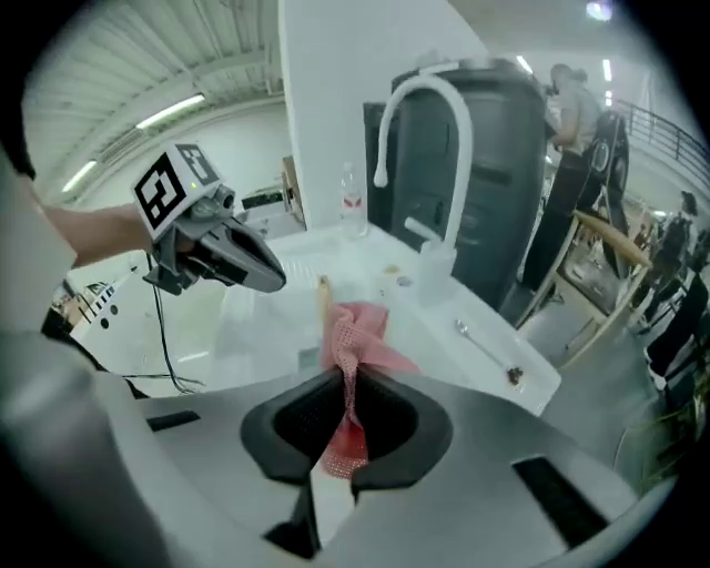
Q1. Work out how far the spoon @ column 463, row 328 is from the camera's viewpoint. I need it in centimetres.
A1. The camera is 24 centimetres from the spoon @ column 463, row 328.

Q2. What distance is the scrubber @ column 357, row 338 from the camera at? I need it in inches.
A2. Estimated at 4 inches.

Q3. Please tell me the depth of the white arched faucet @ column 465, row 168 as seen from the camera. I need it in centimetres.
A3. The white arched faucet @ column 465, row 168 sits about 15 centimetres away.

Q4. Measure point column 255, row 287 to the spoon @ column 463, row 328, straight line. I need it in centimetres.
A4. The distance is about 30 centimetres.

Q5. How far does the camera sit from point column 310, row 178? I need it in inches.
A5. I'd estimate 20 inches.

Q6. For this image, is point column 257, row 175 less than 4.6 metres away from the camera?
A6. yes

